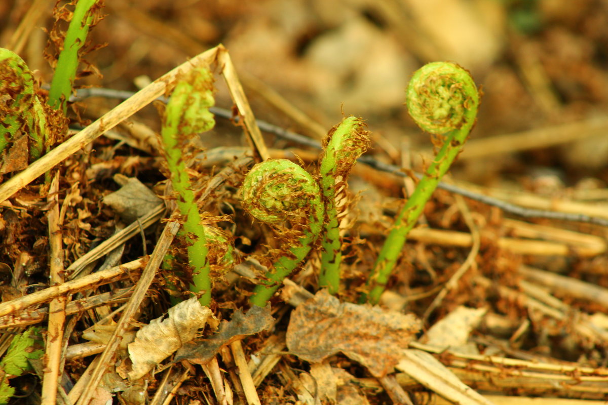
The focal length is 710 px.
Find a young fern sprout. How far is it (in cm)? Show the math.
Position in the image: (452, 127)
Opposite edges: (377, 302), (457, 66)
Apparent span = sqrt((457 - 377)^2 + (302 - 66)^2) = 249 px
Real span: about 8.9 cm
Distance from the camera = focal length * real span / apparent span = 710 * 8.9 / 249 = 25.4 cm
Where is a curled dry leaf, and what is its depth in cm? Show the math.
Position in the image: (349, 332)
Opposite edges: (289, 325), (410, 340)
Apparent span = sqrt((410 - 289)^2 + (340 - 325)^2) = 122 px
Real span: about 4.7 cm
Distance from the camera = focal length * real span / apparent span = 710 * 4.7 / 122 = 27.4 cm
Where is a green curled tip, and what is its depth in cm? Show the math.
Position in the image: (442, 97)
Opposite edges: (412, 75), (474, 121)
Apparent span = sqrt((474 - 412)^2 + (121 - 75)^2) = 77 px
Real span: about 2.7 cm
Distance from the camera = focal length * real span / apparent span = 710 * 2.7 / 77 = 24.9 cm
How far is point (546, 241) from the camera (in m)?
0.361
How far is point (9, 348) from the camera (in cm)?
24.0
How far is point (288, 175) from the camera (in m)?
0.224
